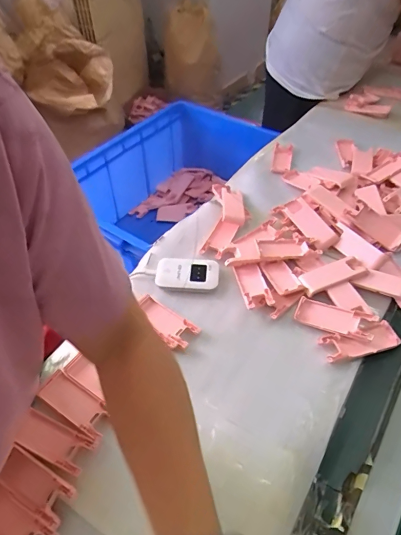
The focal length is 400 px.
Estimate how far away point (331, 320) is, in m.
0.55
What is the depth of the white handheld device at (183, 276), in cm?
61.7
